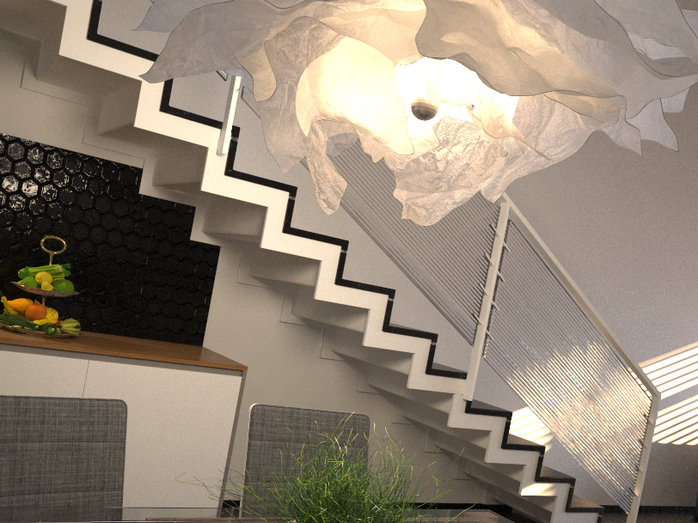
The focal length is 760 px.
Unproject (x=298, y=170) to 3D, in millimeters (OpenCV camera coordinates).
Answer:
(-274, -495, 4224)

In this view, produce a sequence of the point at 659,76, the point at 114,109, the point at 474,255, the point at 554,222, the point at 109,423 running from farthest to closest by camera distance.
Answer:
the point at 554,222 → the point at 474,255 → the point at 114,109 → the point at 109,423 → the point at 659,76

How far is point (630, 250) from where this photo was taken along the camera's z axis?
5.66 meters

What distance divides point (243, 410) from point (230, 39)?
293 cm

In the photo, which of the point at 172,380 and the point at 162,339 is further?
the point at 162,339

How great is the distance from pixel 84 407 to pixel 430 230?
6.52 feet

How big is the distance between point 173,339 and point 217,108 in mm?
1202

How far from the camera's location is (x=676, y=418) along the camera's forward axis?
20.0 ft

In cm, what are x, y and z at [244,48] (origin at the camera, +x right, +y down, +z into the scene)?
(-20, -41, 153)

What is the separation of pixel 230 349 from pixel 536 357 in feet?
5.33

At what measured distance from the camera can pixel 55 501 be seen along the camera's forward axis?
1.83 m

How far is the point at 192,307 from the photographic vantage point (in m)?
3.94

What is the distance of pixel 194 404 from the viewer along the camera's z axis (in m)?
3.35

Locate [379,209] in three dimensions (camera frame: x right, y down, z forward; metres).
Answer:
(0.13, -0.23, 3.38)

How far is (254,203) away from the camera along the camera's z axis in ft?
10.3

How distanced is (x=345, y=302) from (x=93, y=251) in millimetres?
1259

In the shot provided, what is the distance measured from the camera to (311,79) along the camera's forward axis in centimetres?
149

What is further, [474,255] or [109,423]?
[474,255]

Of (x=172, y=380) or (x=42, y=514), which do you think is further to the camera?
(x=172, y=380)

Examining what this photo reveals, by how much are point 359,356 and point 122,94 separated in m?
1.76

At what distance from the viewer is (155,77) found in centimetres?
148

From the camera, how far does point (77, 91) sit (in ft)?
11.8

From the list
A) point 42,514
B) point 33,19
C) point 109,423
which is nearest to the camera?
point 42,514
